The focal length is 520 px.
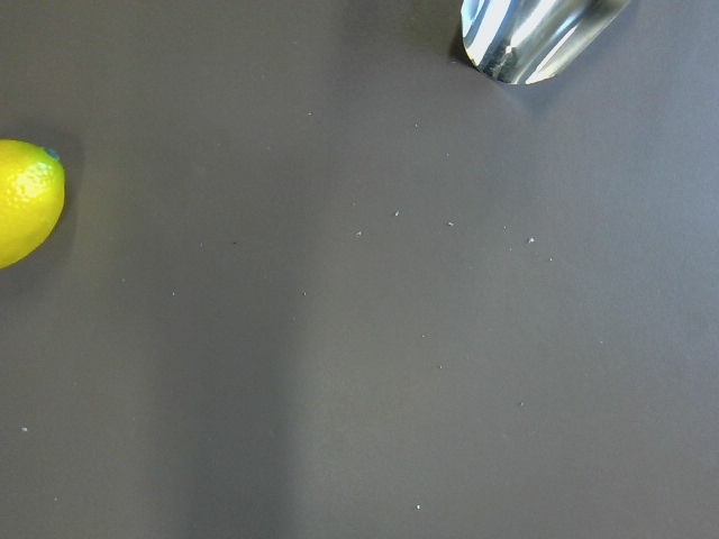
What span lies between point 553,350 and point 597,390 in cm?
3.9

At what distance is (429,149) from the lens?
1.075 ft

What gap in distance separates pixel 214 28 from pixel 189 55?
0.023 meters

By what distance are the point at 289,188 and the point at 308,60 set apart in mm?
80

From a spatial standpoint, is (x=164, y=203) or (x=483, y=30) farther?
(x=164, y=203)

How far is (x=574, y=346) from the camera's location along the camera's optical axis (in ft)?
1.104

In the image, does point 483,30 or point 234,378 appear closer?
point 483,30

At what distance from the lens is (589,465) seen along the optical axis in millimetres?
342

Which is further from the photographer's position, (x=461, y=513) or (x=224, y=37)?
(x=461, y=513)

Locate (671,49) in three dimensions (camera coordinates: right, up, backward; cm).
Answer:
(19.4, 13.6, -32.4)

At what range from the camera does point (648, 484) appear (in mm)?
344

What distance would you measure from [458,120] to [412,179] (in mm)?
46

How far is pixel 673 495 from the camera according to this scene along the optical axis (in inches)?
13.55

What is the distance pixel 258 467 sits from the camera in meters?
0.342

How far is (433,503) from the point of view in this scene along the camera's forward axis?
344 millimetres

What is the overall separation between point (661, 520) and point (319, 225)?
300 mm

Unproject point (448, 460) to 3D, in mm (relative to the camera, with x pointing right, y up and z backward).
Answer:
(58, -127, -342)

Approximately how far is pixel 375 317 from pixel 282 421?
0.092 m

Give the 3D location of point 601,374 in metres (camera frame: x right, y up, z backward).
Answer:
(0.157, -0.070, -0.338)

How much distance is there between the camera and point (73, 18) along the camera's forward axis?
321mm

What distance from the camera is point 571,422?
34.0 centimetres
